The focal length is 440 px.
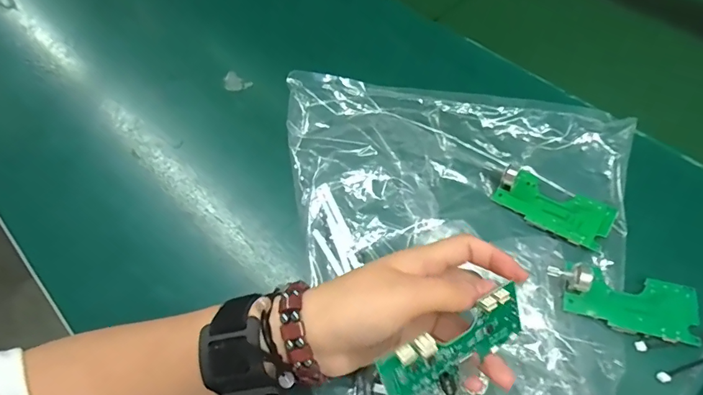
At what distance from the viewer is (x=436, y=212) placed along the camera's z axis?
1.124 ft

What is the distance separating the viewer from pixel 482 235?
33.5 centimetres

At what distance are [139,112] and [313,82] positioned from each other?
83.5 centimetres

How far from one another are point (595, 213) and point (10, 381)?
1.307ft

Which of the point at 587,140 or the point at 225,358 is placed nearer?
the point at 225,358

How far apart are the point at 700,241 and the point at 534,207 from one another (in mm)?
143

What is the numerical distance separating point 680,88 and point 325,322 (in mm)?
440

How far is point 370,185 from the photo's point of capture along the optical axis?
1.124 feet

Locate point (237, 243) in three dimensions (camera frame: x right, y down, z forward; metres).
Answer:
(-0.092, 0.037, 0.351)

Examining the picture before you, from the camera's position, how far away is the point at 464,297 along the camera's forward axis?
23.0cm

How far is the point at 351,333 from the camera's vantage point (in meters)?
0.224

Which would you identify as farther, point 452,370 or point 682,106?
point 682,106

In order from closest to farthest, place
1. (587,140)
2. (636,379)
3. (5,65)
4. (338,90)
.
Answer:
1. (636,379)
2. (587,140)
3. (338,90)
4. (5,65)

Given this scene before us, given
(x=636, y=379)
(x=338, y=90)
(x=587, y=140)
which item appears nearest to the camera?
(x=636, y=379)

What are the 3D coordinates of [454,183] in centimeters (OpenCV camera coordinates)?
(8.5, -1.2, 35.9)

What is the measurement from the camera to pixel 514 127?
1.201 ft

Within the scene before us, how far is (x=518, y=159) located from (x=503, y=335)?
0.178m

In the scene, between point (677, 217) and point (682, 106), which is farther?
point (682, 106)

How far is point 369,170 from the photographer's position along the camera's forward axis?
0.344 meters

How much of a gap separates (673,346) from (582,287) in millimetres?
69

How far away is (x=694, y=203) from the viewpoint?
0.359 m

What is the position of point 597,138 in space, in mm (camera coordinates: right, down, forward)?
(196, -47, 346)

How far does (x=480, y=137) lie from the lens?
0.378m
